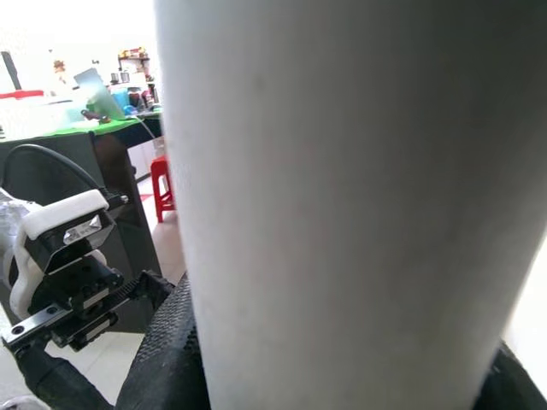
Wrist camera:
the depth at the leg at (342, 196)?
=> 0.045 metres.
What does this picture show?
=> A large, smooth grey-white surface fills most of the view, with a black and white mechanical device and a cluttered room visible to its left.
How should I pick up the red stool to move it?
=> Hold it by the seat edges.
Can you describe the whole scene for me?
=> A big, plain, pale grey surface blocks most of the view of a brightly lit room. On the left there is a black and white mechanical device with a cable, and behind it a dark counter with a green top and assorted items on it. A red stool stands on the light-coloured floor further back.
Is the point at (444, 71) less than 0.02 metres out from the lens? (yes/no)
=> No.
